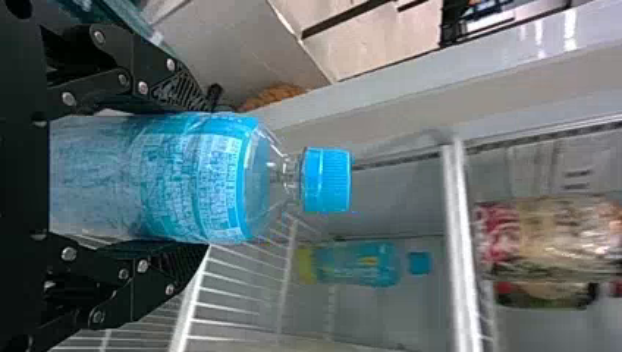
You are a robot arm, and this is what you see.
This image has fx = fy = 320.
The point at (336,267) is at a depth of 47.3 centimeters.
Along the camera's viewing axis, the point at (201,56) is 122.4 centimeters out.
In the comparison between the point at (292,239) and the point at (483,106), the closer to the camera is the point at (483,106).
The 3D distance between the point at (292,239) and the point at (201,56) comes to 98.8 centimeters.
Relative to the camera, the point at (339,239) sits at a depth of 65.6 centimeters.
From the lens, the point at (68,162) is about 14.8 centimeters away.
